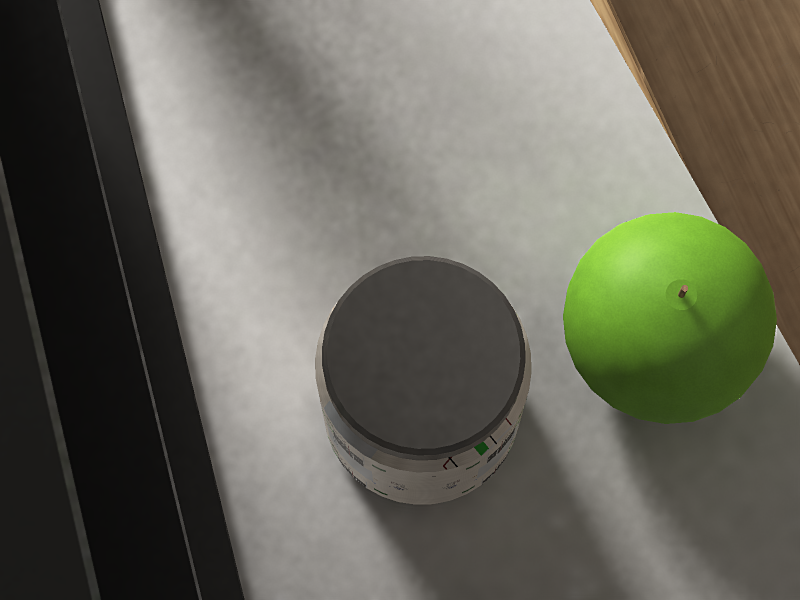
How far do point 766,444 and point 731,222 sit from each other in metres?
0.763

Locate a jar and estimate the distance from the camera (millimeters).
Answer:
(422, 379), 757 millimeters

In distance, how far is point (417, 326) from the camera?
76.2cm

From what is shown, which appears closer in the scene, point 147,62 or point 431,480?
point 431,480

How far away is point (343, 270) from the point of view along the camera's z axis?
877 mm

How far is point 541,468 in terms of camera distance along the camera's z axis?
857mm

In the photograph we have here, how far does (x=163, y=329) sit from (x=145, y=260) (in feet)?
0.097

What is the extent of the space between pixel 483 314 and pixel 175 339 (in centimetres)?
15.3

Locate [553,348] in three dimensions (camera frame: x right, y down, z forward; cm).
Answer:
(6.2, 2.0, 86.9)

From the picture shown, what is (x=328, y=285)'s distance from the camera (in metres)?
0.875

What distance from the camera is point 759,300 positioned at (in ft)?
2.650

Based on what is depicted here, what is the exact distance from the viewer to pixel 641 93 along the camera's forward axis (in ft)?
2.935

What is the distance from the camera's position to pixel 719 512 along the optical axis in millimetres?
853

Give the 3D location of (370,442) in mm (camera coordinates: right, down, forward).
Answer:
(-10, 50, 758)

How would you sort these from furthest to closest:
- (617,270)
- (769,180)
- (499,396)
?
(769,180), (617,270), (499,396)

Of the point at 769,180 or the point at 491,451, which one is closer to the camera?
the point at 491,451

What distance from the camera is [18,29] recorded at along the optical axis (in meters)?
0.628

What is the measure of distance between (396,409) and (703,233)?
0.144 m
